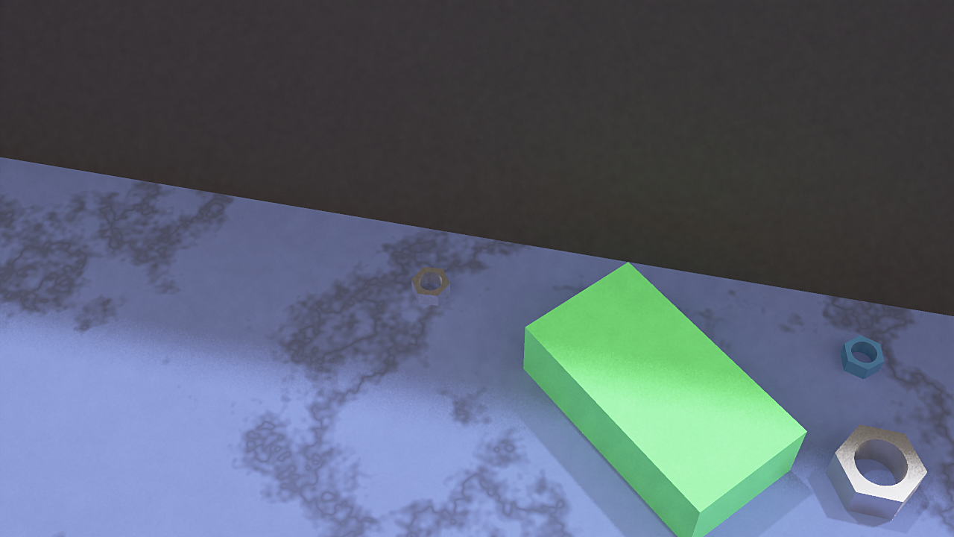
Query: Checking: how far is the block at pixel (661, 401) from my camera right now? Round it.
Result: 29 cm.
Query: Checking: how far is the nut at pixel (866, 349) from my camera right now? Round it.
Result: 31 cm.
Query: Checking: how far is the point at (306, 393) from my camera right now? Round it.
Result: 31 cm.
